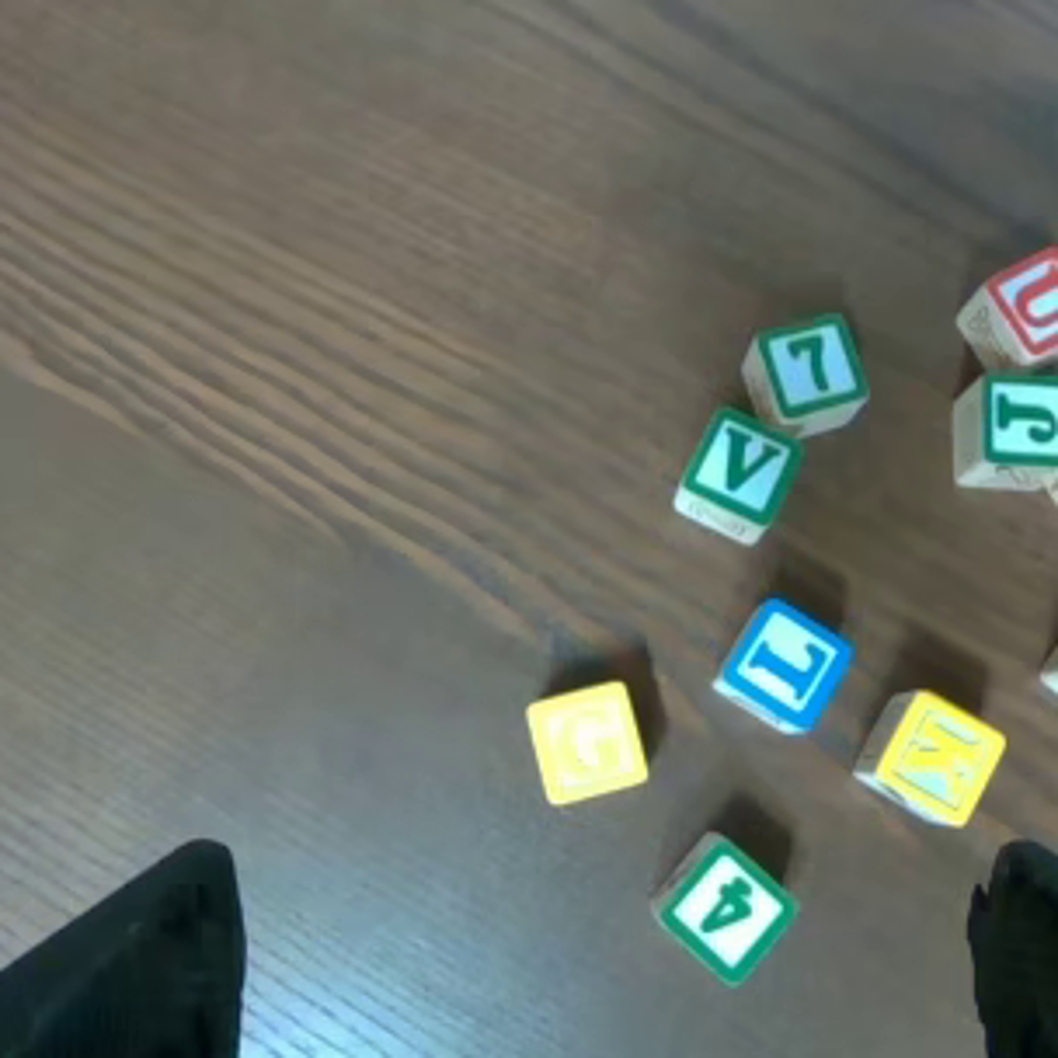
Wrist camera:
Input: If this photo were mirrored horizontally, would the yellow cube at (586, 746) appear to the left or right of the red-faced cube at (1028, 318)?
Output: right
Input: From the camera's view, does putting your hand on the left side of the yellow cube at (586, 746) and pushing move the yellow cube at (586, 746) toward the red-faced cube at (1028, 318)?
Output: yes
